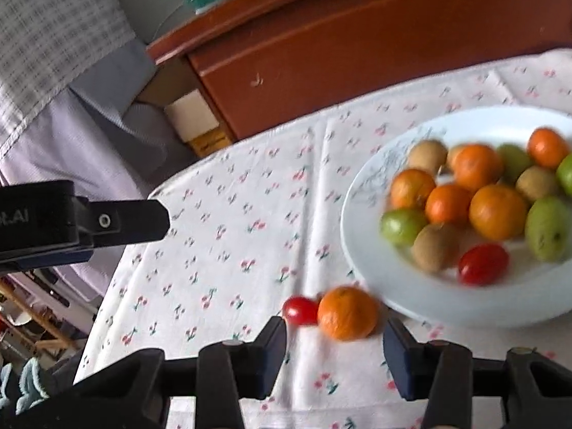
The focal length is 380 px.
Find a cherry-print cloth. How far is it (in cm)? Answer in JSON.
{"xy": [253, 237], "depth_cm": 32.3}
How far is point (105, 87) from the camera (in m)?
0.505
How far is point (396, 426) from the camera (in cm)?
16.9
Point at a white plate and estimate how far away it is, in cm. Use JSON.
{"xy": [534, 293], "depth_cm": 17.7}
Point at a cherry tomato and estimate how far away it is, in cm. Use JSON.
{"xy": [483, 265], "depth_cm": 19.2}
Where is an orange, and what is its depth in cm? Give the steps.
Position in the image: (346, 313)
Opposite edges: (317, 313), (377, 313)
Size in pixels = 377 - 317 = 60 px
Physical size: about 3.4 cm
Distance from the camera = focal length * physical size / size in pixels = 380 * 3.4 / 60 = 21.5 cm
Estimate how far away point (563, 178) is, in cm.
20.2
